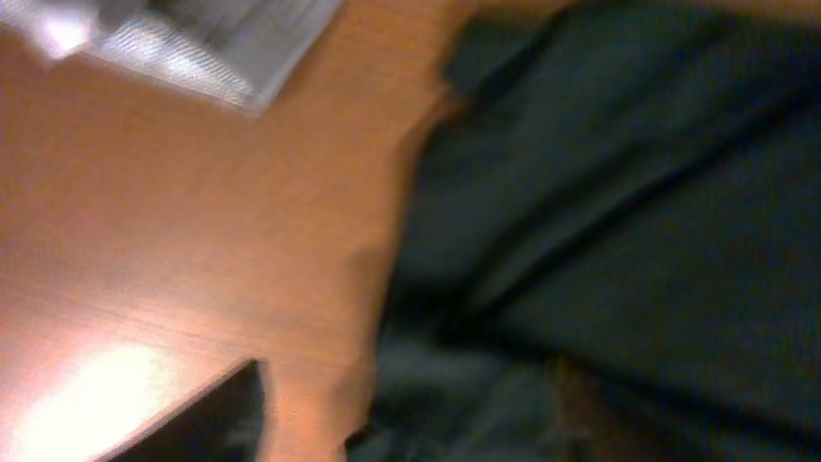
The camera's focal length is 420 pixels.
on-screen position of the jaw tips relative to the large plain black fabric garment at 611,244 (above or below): below
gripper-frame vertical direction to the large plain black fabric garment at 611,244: down
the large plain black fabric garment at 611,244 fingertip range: 6.4 inches
